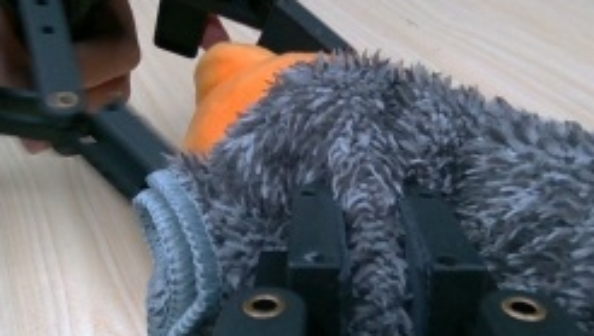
What is the range offset of pixel (63, 332) behind pixel (20, 49) (meters)?
0.04 m.
Locate the shaggy grey cloth and estimate the distance from the camera (meters).
(573, 209), 0.09 m
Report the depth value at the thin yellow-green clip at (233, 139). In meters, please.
Not visible.
